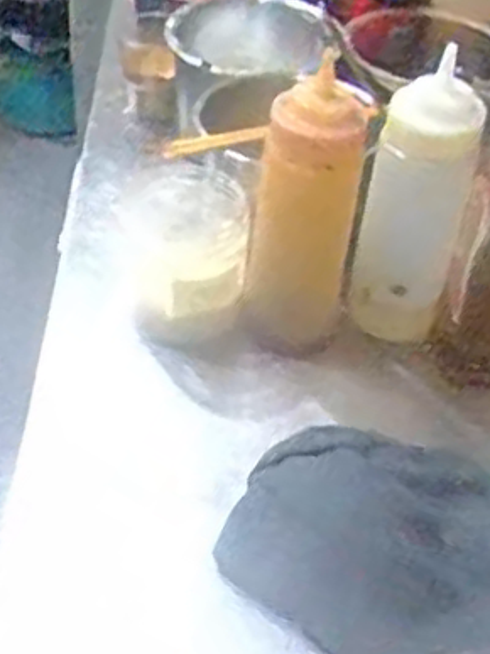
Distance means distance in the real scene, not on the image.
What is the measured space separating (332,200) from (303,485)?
0.171m

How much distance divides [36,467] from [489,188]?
38.6cm

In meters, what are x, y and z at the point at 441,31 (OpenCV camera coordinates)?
(0.165, -0.248, 0.899)

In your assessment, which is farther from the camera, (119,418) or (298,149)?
(119,418)

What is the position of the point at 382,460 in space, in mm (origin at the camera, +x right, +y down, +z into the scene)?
(77, 75, 570)

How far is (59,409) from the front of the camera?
75.8 centimetres

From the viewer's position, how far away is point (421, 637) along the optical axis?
0.516 metres

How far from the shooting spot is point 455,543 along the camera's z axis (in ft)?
1.775

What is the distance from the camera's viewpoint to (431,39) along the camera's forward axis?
3.007 feet

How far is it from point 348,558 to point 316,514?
0.030 meters

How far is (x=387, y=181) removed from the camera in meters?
0.667

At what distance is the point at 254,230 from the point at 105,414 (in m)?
0.169

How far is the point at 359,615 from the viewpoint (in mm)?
520

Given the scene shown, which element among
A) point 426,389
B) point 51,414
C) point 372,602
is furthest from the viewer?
point 51,414

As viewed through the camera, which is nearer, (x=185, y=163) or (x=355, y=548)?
(x=355, y=548)

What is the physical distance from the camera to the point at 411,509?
1.811ft

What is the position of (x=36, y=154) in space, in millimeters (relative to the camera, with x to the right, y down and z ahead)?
(-456, -374, 2241)

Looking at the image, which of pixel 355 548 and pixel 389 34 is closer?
pixel 355 548

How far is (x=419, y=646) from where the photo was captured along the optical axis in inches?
20.13

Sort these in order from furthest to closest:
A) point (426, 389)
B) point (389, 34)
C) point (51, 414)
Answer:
point (389, 34) > point (51, 414) > point (426, 389)

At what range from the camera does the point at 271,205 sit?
2.144ft

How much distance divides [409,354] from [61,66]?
1857 millimetres

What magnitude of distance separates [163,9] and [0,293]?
3.934ft
